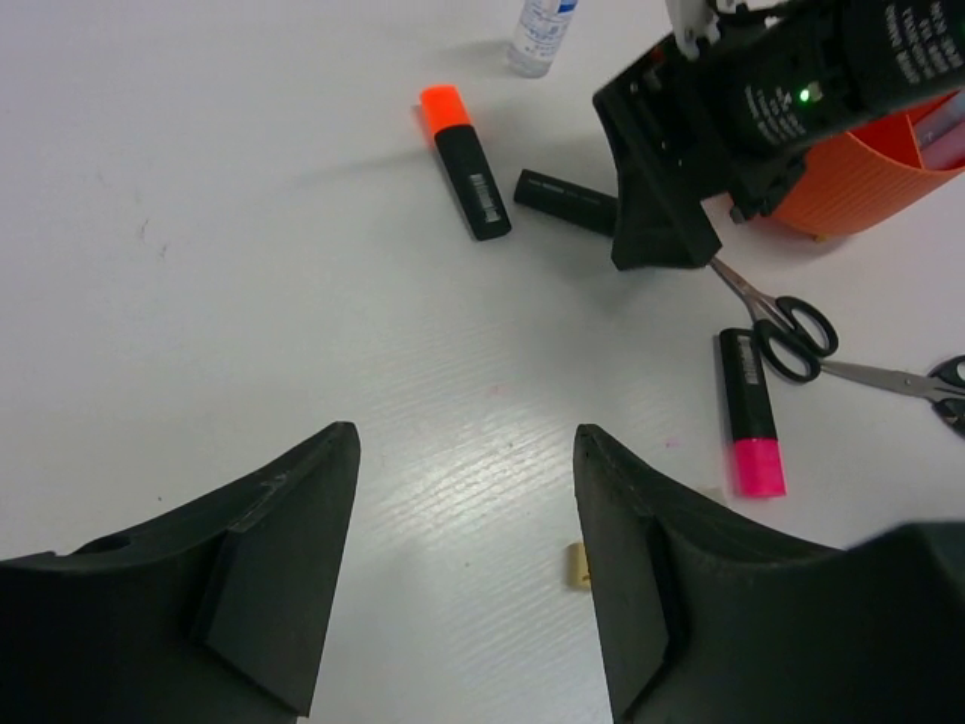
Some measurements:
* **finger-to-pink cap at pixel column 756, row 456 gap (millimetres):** 251
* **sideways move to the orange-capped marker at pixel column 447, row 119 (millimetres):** left 18
